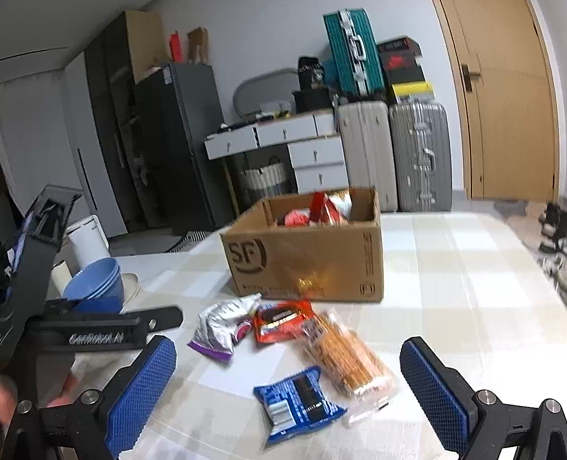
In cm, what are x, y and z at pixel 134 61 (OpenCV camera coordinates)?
(-140.3, -166.0, 197.5)

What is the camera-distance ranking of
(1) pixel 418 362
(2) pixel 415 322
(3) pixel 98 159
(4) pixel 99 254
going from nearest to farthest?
(1) pixel 418 362 → (2) pixel 415 322 → (4) pixel 99 254 → (3) pixel 98 159

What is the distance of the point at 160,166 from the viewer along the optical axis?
2.278 meters

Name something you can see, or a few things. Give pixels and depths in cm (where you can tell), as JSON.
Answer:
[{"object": "blue pack", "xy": [298, 400], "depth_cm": 18.7}, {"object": "open cardboard box", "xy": [311, 262], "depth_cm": 33.0}, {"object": "plate", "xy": [131, 287]}, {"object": "red pack", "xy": [282, 322], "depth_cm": 29.4}]

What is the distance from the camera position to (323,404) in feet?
0.585

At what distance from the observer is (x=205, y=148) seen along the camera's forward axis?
2165 mm

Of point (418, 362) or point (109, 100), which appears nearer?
point (418, 362)

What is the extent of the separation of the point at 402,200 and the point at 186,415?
1717 millimetres

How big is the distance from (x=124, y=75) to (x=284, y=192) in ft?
6.670

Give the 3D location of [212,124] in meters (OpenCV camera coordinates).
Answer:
(-0.614, -0.936, 2.231)

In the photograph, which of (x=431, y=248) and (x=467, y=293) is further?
(x=431, y=248)

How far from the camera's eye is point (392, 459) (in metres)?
0.140

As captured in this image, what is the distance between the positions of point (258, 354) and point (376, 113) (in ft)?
5.218

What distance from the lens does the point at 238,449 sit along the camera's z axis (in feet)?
0.573

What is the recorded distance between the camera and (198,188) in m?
2.173

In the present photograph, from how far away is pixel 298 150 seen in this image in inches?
70.61

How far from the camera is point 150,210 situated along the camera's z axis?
2658 mm

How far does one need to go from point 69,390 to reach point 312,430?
351 millimetres
